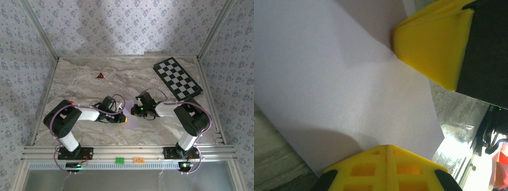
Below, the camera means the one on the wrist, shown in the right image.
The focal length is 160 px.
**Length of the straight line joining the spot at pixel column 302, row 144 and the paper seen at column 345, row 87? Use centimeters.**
2.9 centimeters.

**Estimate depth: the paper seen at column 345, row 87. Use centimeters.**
7.1 centimeters.

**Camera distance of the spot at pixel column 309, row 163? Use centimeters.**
6.4 centimeters.

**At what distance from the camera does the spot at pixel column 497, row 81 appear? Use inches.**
2.4 inches.

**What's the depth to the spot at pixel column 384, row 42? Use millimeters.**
84 millimeters.

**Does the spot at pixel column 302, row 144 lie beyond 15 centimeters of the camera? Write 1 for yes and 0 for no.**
0

